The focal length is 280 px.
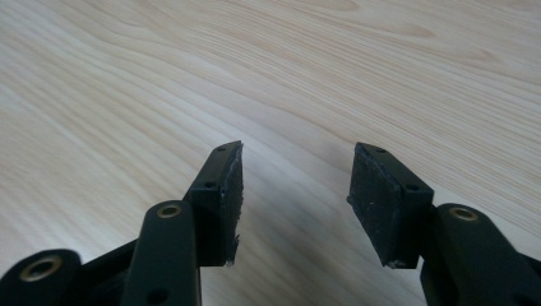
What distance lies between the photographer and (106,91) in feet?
0.499

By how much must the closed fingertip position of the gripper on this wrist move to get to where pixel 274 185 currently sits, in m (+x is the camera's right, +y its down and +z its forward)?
(-0.007, 0.008, 0.012)

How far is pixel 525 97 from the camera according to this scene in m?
0.144

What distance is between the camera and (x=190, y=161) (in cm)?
13.1

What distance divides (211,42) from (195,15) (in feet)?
0.095

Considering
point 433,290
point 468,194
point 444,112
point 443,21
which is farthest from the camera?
point 443,21

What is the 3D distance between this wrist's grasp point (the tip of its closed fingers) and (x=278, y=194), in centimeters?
1.6

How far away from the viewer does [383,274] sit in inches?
4.18

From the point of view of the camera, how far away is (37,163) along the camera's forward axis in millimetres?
132

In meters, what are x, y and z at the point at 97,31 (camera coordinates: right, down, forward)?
(-0.110, -0.078, 0.176)

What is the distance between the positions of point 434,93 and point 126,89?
167 mm

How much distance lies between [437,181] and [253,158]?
3.29 inches

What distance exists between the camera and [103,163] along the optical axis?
0.131m

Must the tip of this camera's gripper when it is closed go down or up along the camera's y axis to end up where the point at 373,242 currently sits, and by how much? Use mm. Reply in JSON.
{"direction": "down", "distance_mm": 21}

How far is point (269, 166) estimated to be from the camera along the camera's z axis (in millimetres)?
129

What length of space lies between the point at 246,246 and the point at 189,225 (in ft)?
0.177

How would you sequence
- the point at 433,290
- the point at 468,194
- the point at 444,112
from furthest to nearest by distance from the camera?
1. the point at 444,112
2. the point at 468,194
3. the point at 433,290

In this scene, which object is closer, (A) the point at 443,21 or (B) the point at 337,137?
(B) the point at 337,137

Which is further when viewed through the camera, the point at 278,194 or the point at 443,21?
the point at 443,21

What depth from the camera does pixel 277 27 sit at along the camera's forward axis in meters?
0.174

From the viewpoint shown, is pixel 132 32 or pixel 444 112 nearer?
pixel 444 112

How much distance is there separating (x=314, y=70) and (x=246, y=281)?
0.371 ft

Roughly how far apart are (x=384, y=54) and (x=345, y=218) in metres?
0.103

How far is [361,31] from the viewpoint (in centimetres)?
17.1

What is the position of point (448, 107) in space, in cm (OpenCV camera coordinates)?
(9.2, -2.3, 14.2)

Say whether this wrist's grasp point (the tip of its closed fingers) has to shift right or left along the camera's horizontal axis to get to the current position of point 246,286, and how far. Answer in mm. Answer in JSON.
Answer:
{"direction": "left", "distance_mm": 18}

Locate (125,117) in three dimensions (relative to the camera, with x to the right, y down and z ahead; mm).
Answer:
(-75, -18, 144)
